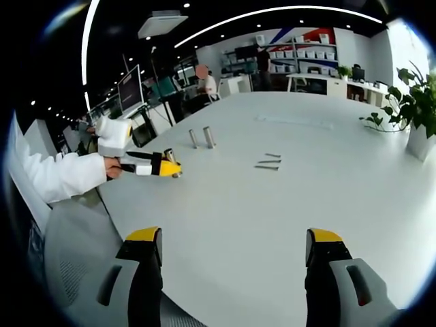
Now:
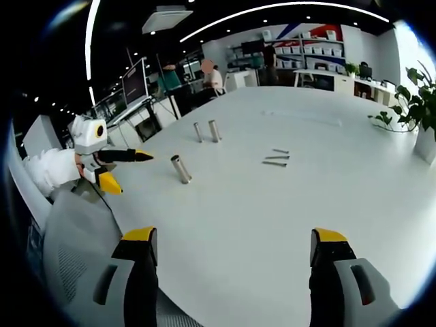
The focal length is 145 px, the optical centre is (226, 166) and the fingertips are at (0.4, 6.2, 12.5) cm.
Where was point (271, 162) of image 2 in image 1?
[264, 166]
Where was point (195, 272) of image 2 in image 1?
[194, 272]
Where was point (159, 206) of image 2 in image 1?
[156, 210]
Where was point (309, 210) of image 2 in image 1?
[302, 211]
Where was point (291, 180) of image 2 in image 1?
[284, 182]
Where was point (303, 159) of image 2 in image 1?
[295, 161]
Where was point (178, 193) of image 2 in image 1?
[175, 197]
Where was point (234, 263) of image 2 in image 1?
[231, 263]
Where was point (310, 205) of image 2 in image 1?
[303, 206]
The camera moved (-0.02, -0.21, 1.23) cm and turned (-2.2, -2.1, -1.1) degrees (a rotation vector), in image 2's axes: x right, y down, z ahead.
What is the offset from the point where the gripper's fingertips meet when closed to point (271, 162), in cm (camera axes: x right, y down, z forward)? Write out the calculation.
Same point in image 1: (264, 166)
Lens distortion: small
Corrected for the turn = (264, 166) rotated by (2.2, 2.1, 1.1) degrees = (270, 161)
Disparity in x = 270 − 271 = -1 px, too small to triangulate
Depth by eye ≈ 29.7 cm
Right of the camera ≈ 9.5 cm
Down from the camera ≈ -0.9 cm
Offset = (right, down, depth) − fingertips = (9.5, -0.9, 29.7) − (0.4, 6.2, 12.5) = (9.1, -7.1, 17.2) cm
Would closing now pinch that exact spot? no
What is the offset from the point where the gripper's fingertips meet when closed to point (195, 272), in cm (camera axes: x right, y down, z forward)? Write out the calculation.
Same point in image 1: (194, 272)
Lens distortion: significant, but it mostly cancels in the depth
Corrected for the turn = (194, 272) rotated by (2.2, 2.1, 1.1) degrees = (198, 262)
Disparity in y = 262 − 272 = -10 px
Pixels from centre = 262 − 166 = 96 px
Depth = (focal length × move down − pixels from centre × move ahead) / disparity = (145 × (-0.21) − 96 × 1.23) / (-10) = (-30.45 − 118.08) / (-10) = -148.53 / (-10) = 14.9 cm
Right of the camera ≈ -4.1 cm
Down from the camera ≈ 13.9 cm
Offset = (right, down, depth) − fingertips = (-4.1, 13.9, 14.9) − (0.4, 6.2, 12.5) = (-4.5, 7.7, 2.4) cm
Would closing now pinch that exact spot? no
